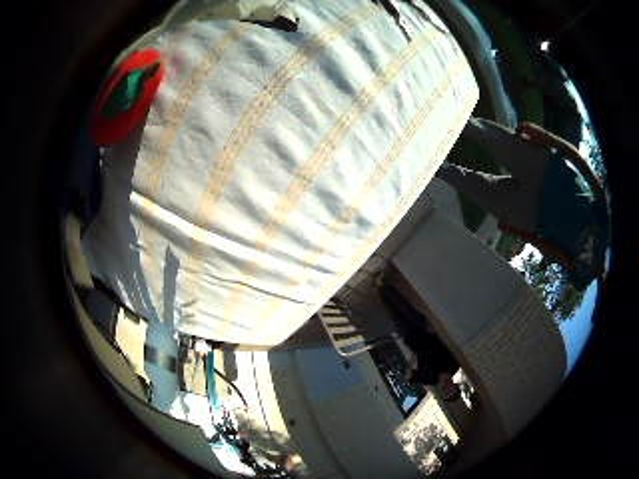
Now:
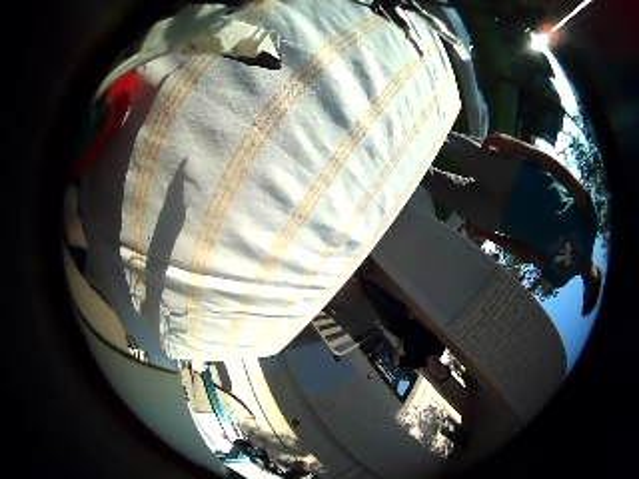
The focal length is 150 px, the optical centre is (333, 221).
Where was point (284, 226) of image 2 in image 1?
[287, 187]
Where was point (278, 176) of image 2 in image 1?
[283, 134]
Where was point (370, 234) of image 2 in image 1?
[384, 216]
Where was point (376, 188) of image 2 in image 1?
[388, 162]
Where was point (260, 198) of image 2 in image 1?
[265, 154]
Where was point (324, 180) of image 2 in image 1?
[330, 142]
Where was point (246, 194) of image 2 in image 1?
[253, 149]
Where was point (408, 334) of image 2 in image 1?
[425, 350]
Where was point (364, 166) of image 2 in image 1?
[373, 135]
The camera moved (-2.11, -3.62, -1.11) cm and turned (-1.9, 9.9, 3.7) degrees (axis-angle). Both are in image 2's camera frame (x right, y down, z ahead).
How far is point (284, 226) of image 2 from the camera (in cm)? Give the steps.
Match in image 1: (287, 187)
Lens distortion: small
Corrected for the turn = (287, 187) rotated by (1.9, -9.9, -3.7) degrees = (254, 183)
Shift in y = 183 - 226 = -43 px
Pixels from centre = 183 - 221 = -38 px
Depth = (focal length · move down - pixels from centre · move ahead) / shift = (150 · (-3.62) - (-38) · (-1.11)) / (-43) = (-543 - 42.18) / (-43) = -585.18 / (-43) = 13.6 cm
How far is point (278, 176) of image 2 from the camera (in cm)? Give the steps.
Match in image 1: (283, 134)
Lens distortion: too large to triangulate
Estimated depth ≈ 10.7 cm
